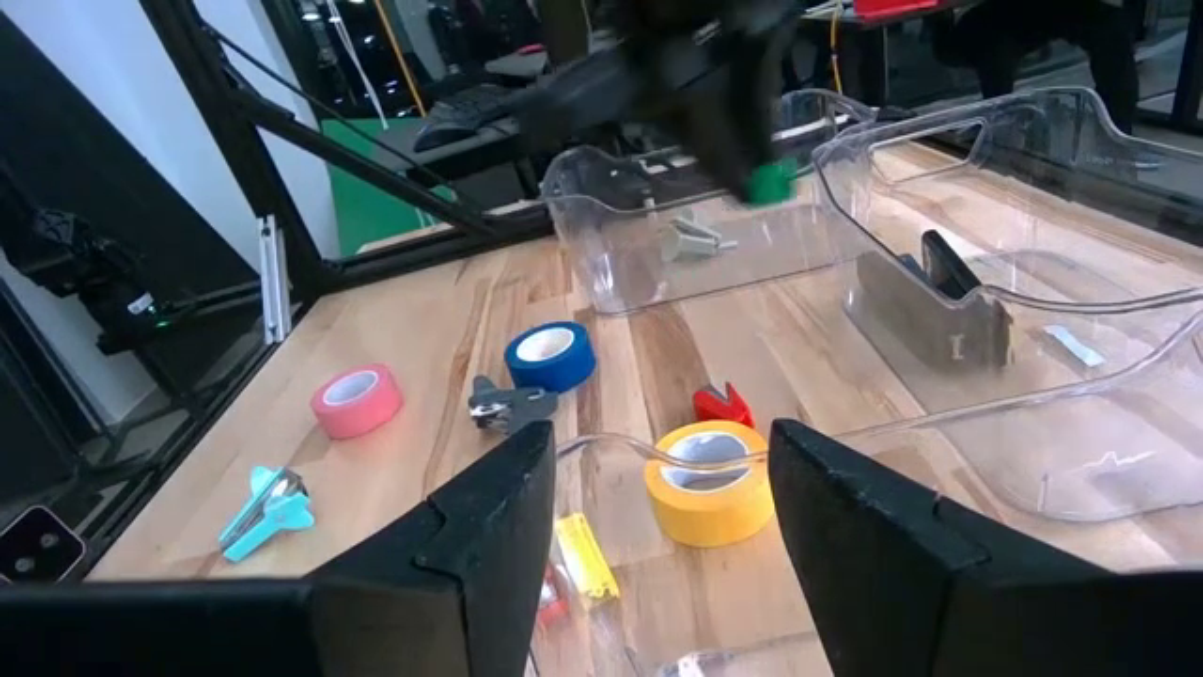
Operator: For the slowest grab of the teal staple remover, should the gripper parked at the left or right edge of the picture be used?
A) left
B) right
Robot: B) right
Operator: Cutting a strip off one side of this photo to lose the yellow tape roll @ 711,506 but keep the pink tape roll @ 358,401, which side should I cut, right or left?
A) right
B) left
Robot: A) right
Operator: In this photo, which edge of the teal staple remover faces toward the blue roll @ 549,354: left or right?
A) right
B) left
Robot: A) right
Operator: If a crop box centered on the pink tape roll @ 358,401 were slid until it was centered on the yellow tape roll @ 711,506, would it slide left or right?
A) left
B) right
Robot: B) right
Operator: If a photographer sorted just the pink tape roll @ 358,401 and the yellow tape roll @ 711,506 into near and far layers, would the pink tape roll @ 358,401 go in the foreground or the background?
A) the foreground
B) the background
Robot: B) the background
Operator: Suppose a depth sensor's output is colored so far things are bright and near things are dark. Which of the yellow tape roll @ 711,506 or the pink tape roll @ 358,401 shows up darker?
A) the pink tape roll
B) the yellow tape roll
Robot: B) the yellow tape roll
